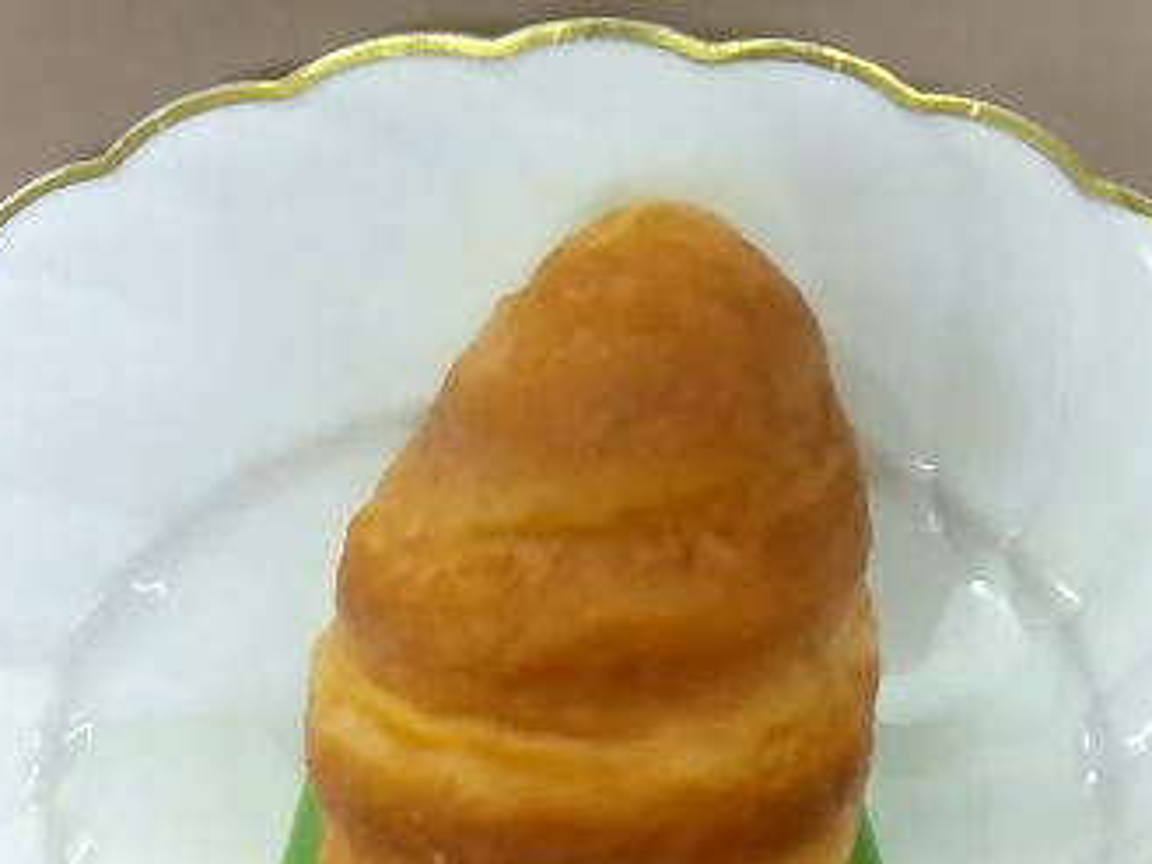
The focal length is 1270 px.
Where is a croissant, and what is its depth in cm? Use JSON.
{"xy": [593, 690], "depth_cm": 10.8}
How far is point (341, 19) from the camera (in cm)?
12.3
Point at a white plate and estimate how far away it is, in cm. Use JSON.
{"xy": [92, 463], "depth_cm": 13.2}
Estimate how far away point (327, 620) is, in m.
0.14
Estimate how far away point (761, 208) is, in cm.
11.5
